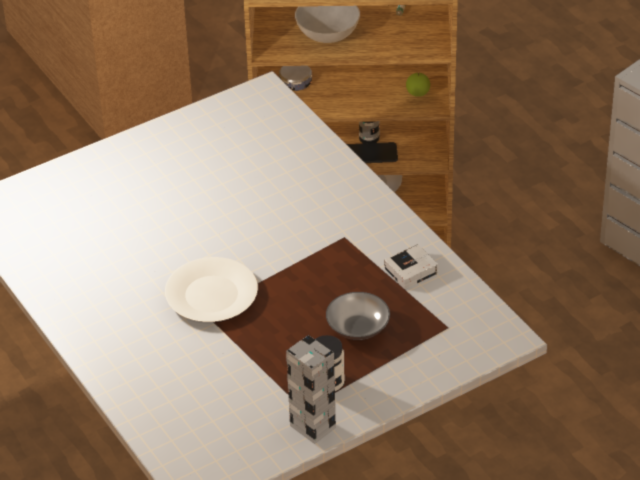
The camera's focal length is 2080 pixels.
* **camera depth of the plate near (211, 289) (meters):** 4.34
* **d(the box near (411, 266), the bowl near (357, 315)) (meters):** 0.17
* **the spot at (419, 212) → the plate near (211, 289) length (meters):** 1.33
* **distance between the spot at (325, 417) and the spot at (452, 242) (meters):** 1.82
